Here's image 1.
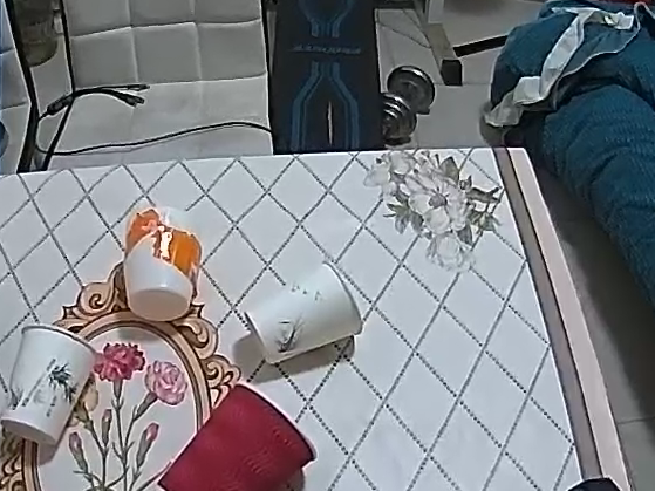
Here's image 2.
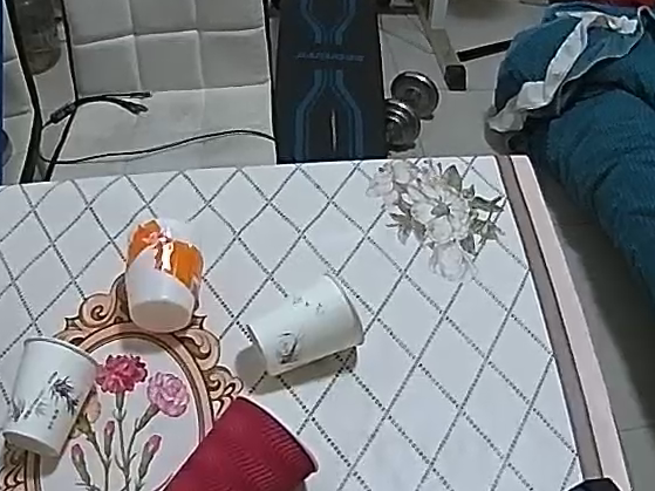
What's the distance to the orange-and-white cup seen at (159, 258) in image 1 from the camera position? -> 0.656 m.
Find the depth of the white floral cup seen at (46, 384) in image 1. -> The camera is 0.584 m from the white floral cup seen at (46, 384) in image 1.
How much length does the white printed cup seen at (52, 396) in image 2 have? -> 0.097 m or so.
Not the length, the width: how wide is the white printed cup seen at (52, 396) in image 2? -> I'd put it at 0.063 m.
